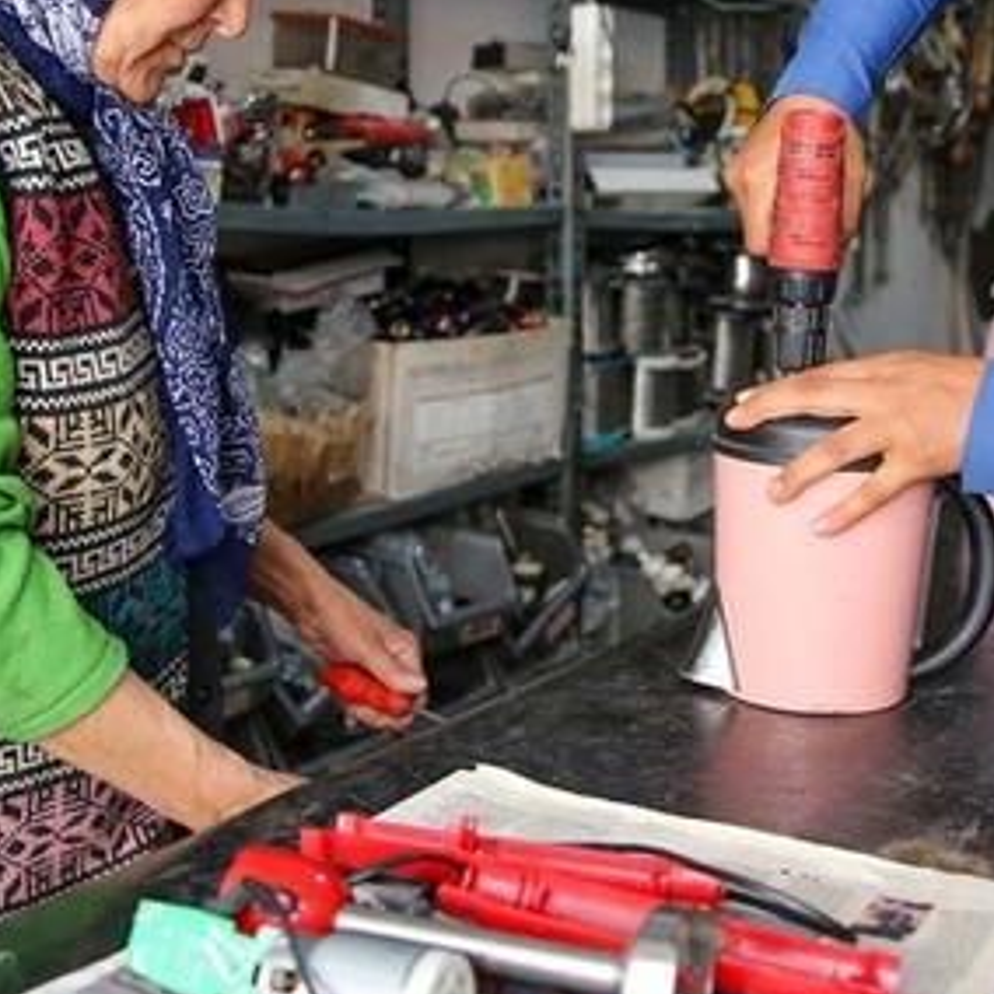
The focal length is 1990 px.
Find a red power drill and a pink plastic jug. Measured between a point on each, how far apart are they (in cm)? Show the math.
Red power drill: at (806, 236), depth ~ 140.2 cm
Pink plastic jug: at (831, 582), depth ~ 134.3 cm
Gap in the image plane ~ 23.7 cm
Depth gap = 140.2 - 134.3 = 5.9 cm
Straight-line distance = sqrt(gap in the image plane**2 + depth gap**2) = sqrt(23.7**2 + 5.9**2) = 24.4 cm
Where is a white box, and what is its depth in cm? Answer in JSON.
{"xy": [463, 407], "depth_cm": 278.7}
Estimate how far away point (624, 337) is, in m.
3.344
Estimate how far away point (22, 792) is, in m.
1.382
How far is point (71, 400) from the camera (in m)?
1.356
